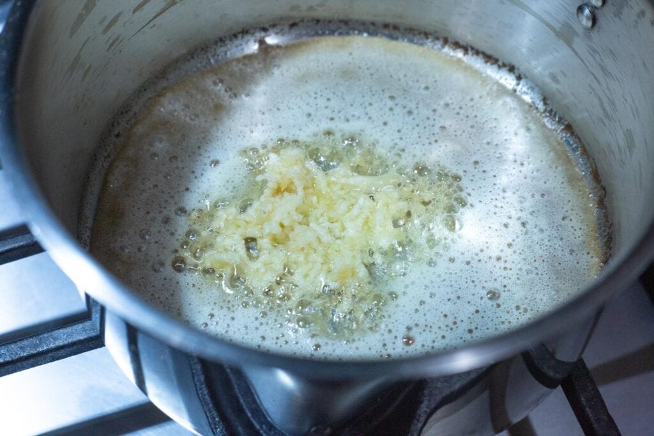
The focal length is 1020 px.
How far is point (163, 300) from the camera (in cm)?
36.7
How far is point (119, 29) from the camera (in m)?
0.399
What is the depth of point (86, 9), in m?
0.374
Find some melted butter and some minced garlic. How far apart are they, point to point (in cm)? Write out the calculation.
Melted butter: at (388, 124), depth ≈ 41.6 cm
Minced garlic: at (323, 232), depth ≈ 36.4 cm
Offset in the image plane ≈ 5.1 cm
Depth offset = 41.6 - 36.4 = 5.2 cm
Total distance = √(offset in the image plane² + depth offset²) = √(5.1² + 5.2²) = 7.3 cm
